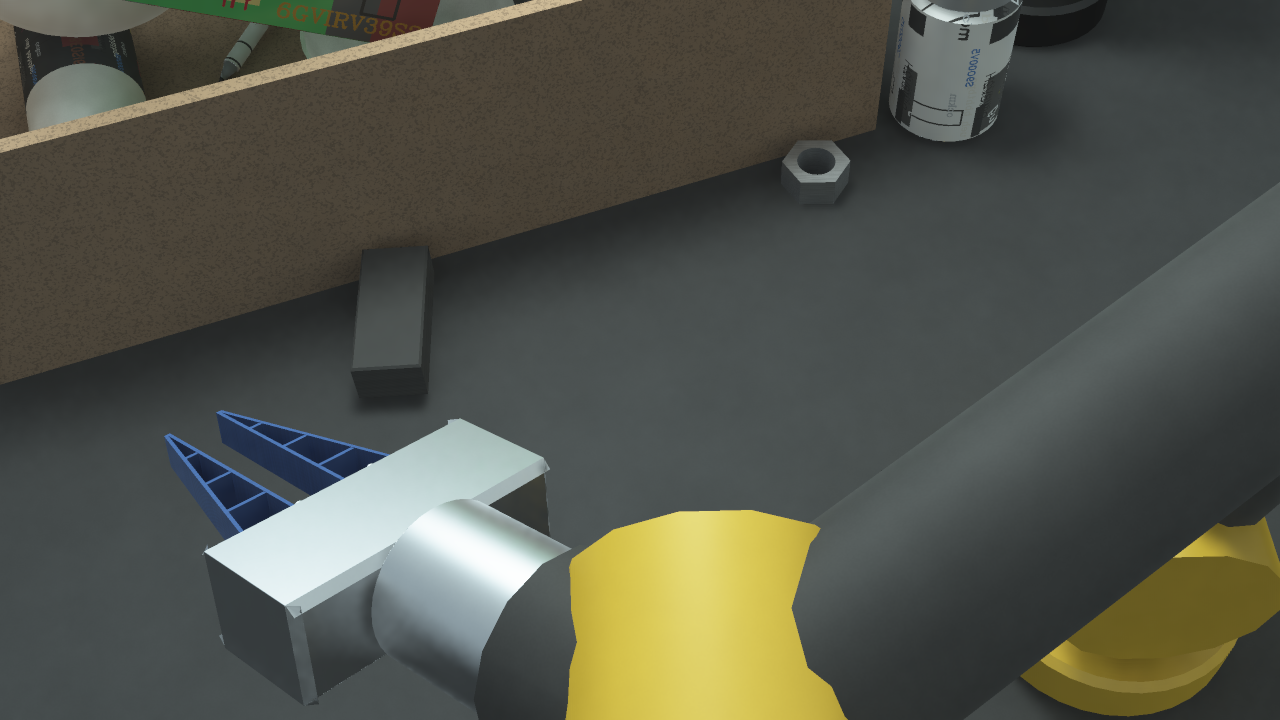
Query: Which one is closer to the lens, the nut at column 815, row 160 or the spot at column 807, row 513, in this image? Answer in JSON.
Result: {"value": "spot at column 807, row 513"}
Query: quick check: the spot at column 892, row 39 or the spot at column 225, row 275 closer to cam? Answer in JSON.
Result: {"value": "spot at column 225, row 275"}
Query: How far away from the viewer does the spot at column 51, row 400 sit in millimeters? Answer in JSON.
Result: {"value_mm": 851}
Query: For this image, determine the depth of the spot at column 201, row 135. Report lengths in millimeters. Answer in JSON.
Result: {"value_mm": 773}
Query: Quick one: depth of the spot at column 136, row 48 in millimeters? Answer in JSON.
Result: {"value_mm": 1042}
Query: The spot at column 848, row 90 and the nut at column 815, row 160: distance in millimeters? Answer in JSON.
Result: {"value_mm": 50}
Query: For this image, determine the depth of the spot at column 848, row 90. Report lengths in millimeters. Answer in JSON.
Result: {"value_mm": 928}
